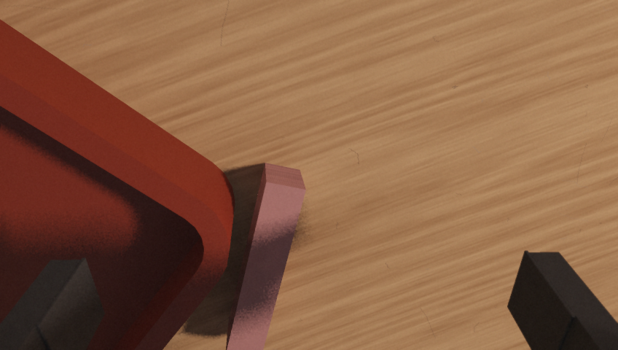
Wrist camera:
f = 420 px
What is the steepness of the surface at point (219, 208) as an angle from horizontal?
Approximately 90 degrees.
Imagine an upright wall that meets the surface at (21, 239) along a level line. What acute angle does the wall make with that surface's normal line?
Approximately 0 degrees.
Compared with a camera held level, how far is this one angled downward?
Approximately 69 degrees.
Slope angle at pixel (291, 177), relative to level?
Approximately 90 degrees.
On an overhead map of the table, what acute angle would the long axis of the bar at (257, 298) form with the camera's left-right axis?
Approximately 76 degrees.
